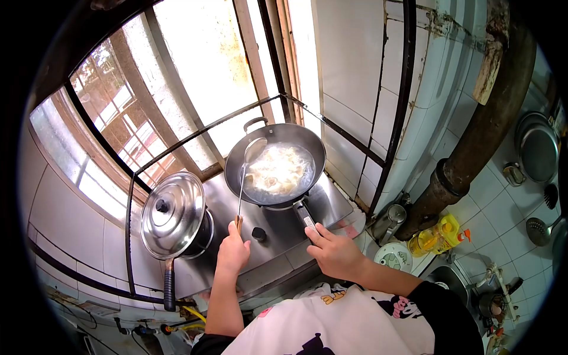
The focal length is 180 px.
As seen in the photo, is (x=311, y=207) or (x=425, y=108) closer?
(x=425, y=108)

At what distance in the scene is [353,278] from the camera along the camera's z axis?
296mm

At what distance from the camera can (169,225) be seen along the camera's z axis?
1.467 ft

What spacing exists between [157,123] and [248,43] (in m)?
0.447

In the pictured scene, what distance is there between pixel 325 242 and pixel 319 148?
12.85 inches

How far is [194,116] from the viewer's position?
0.587m

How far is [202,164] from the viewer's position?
0.787m

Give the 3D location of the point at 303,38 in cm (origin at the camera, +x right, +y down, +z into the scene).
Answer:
(2.5, -50.2, 51.9)

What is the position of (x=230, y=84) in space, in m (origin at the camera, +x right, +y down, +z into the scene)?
(-0.258, -0.362, 0.613)

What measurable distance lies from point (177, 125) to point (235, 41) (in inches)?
15.14

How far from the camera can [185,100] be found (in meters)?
0.530

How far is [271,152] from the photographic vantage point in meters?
0.667

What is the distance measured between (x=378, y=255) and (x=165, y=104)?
1045mm

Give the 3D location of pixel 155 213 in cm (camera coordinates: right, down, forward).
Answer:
(-47.5, 12.1, 46.9)

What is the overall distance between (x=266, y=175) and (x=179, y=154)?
422 millimetres

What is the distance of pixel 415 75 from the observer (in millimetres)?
232

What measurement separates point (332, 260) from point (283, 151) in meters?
0.447

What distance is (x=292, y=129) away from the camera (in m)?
0.543

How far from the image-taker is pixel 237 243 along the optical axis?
0.389m
